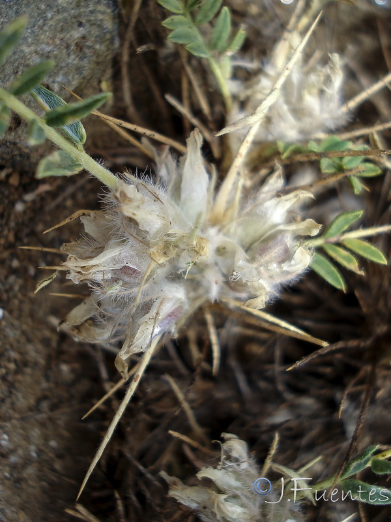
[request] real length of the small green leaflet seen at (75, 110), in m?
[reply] 0.010 m
